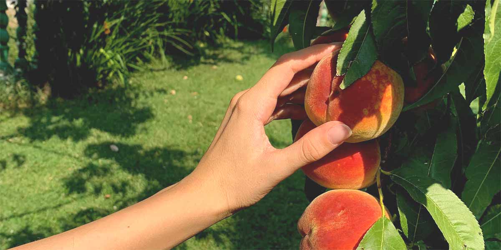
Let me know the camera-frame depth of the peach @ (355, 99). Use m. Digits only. 0.552
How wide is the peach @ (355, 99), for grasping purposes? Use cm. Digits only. 7.7
